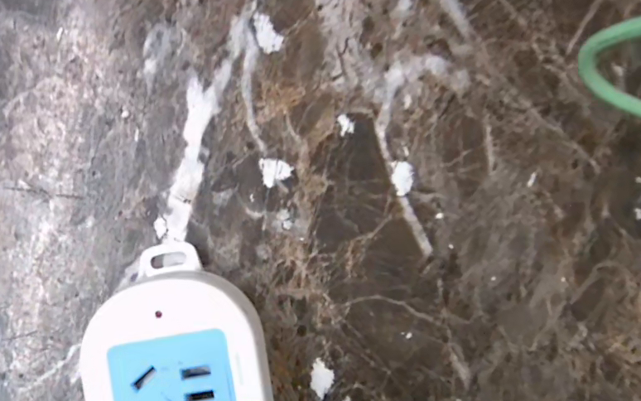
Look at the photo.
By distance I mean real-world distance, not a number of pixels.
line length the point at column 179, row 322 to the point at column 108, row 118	7 centimeters
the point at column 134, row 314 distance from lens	14 centimeters
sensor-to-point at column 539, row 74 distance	19 centimeters
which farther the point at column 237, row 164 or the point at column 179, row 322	the point at column 237, row 164
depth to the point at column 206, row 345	14 centimeters
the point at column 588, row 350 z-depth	18 centimeters
